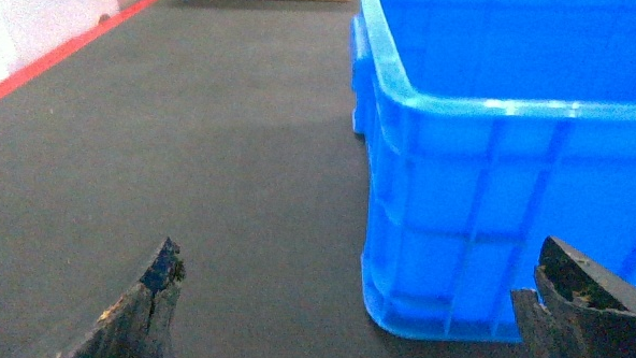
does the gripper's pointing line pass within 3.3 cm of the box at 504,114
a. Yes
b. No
b
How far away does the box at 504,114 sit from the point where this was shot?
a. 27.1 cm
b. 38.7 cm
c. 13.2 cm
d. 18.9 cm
d
